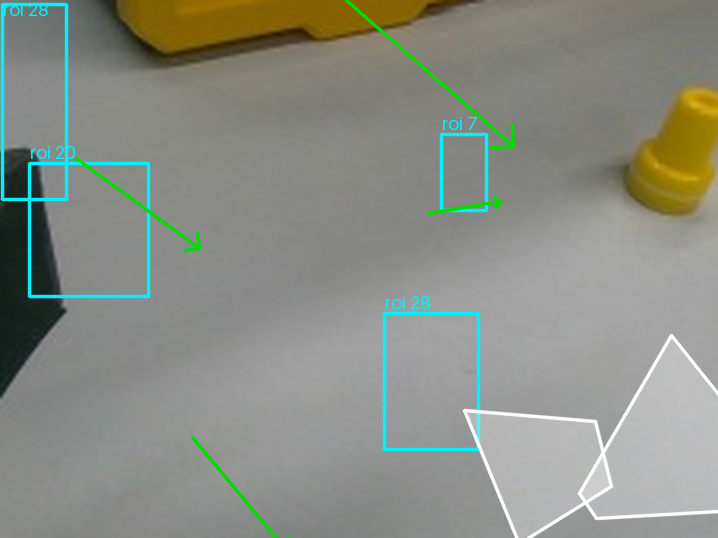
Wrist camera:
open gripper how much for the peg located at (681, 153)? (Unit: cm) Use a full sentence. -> The width of the peg located at (681, 153) is 2.2 centimetres.
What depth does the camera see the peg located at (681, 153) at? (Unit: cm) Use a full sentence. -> The estimated depth of the peg located at (681, 153) from the camera is 22.5 centimetres.
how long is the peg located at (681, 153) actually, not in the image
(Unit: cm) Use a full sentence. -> Measured along its longest side, the peg located at (681, 153) is about 4.4 centimetres.
